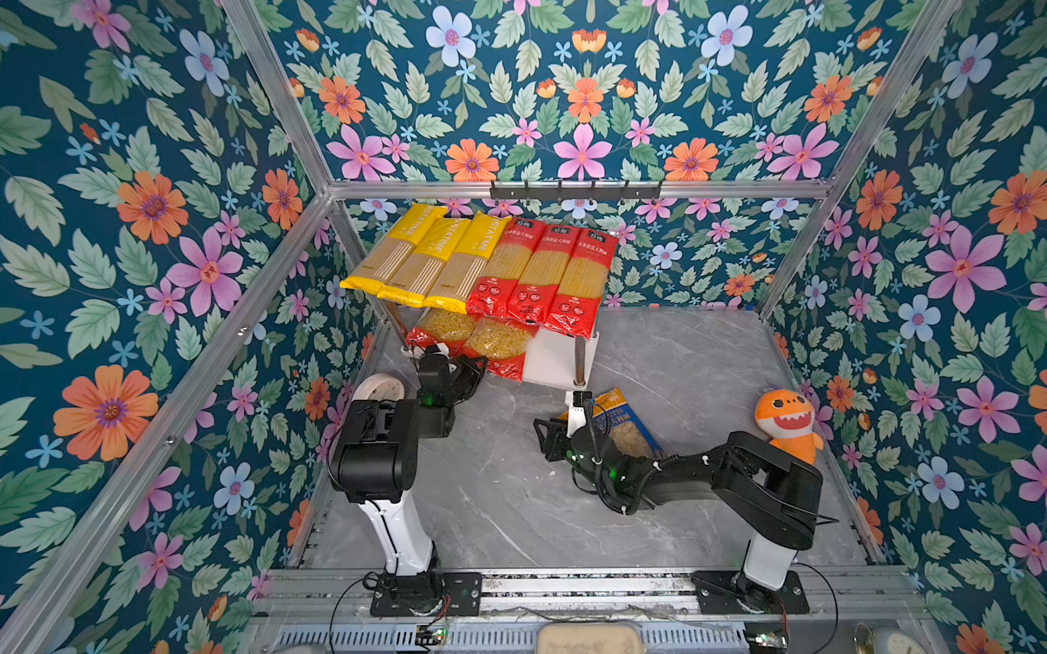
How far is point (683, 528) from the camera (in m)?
0.837
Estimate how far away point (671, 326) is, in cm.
120.4
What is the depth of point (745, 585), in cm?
66.5
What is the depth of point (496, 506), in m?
0.870
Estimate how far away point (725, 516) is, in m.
0.857
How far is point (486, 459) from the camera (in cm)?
94.0
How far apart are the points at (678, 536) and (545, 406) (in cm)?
41.7
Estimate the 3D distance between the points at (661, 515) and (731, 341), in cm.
55.9
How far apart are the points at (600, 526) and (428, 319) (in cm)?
65.8
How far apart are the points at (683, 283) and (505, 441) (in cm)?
69.6
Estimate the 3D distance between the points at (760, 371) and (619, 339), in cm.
39.0
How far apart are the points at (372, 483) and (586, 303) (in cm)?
44.6
